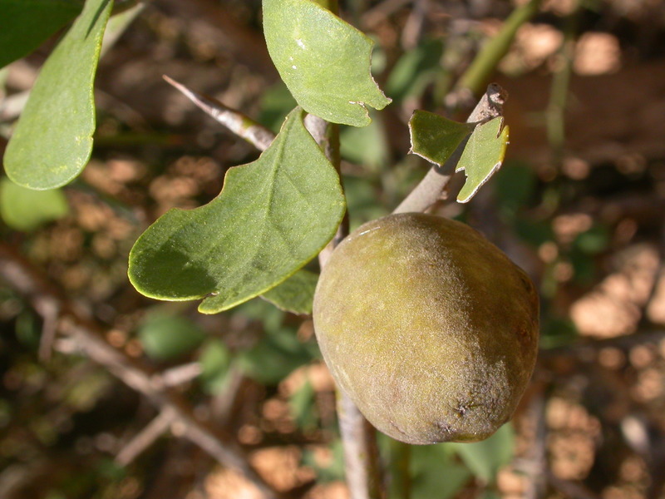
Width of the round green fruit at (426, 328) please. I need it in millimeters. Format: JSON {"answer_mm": 24}
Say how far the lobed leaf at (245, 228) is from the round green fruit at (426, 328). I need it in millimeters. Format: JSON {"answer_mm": 21}
